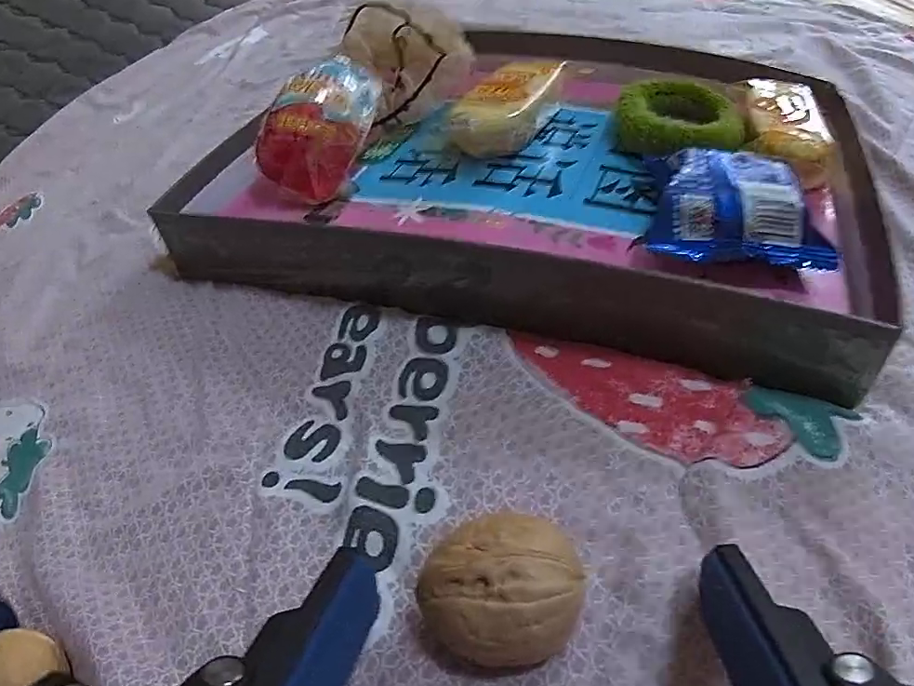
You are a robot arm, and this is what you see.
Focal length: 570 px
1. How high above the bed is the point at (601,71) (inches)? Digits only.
1.4
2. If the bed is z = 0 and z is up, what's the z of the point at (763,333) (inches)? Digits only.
0.7
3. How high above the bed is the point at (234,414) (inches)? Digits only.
0.0
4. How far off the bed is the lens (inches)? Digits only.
4.8
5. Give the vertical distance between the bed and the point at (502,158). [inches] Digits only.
0.7
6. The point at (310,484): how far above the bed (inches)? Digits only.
0.0
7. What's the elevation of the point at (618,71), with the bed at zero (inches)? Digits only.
1.5
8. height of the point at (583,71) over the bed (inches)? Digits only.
1.4
